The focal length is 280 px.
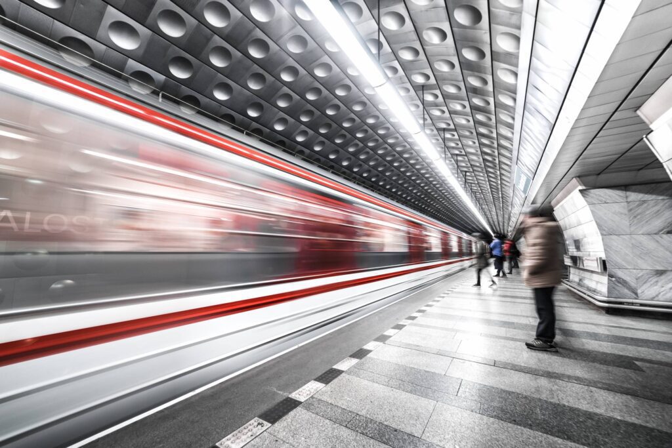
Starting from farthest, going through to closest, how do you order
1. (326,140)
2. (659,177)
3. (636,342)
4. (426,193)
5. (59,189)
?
(426,193), (326,140), (659,177), (636,342), (59,189)

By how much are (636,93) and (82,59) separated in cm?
840

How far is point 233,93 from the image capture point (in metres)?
6.66

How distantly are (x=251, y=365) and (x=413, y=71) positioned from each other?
6808mm

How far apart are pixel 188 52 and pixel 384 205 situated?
17.0 ft

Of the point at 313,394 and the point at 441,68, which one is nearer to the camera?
the point at 313,394

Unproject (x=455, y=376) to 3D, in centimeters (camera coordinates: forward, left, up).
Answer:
(282, -123, -156)

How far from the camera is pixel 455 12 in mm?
4586

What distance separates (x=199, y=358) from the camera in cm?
253

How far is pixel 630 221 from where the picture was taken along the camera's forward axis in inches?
237

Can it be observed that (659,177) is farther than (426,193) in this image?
No

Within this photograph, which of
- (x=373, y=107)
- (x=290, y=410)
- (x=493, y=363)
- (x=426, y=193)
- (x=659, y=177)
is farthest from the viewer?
(x=426, y=193)

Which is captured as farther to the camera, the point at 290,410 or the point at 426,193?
the point at 426,193

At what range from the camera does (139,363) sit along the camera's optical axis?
81.3 inches

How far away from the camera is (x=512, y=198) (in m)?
13.9

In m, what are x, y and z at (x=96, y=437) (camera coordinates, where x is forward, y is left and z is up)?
(1.89, 1.65, -1.47)

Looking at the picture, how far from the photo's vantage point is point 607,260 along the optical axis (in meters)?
6.14

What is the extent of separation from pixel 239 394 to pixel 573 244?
10277mm

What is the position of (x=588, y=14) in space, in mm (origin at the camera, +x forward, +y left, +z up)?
(2320, -2133, 1771)

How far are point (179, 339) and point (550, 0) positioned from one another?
4.62 metres

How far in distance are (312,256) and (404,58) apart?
16.0ft

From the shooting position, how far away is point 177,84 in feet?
20.0

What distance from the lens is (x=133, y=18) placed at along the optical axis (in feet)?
14.9
